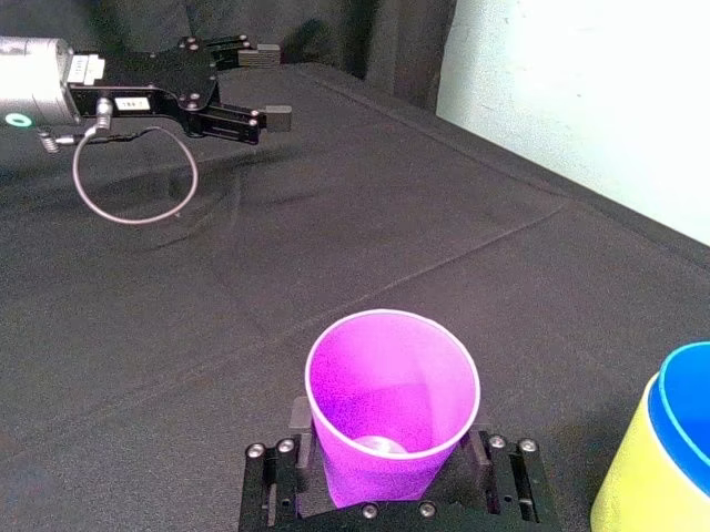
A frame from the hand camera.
Given point (599,276) and point (541,412), the farther one from the lens is point (599,276).
Seen from the camera, point (631,273) lies at a depth of 12.9 in.
Point (618,212) has a depth from the camera of 15.4 in.
Between point (571,314) and point (241,400), the one more in the foreground is point (241,400).
